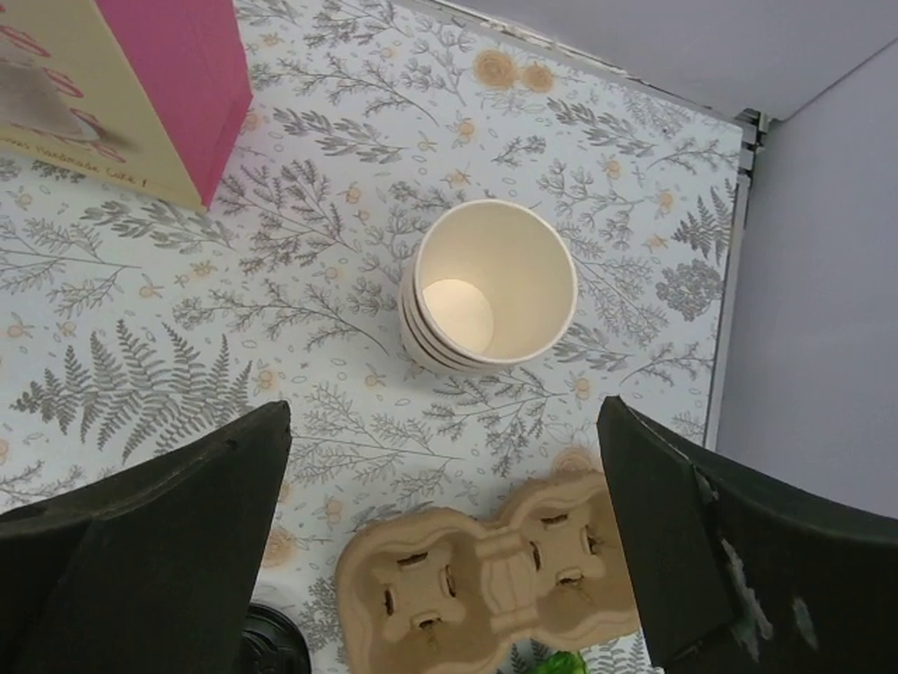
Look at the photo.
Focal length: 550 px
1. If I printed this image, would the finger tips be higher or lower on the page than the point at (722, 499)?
higher
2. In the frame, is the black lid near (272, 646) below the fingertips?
yes
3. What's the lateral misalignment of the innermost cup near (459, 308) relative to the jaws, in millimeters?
right by 8
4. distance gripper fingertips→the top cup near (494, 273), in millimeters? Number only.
226
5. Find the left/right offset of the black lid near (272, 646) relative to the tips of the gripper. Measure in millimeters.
left by 115
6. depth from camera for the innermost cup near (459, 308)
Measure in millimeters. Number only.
395
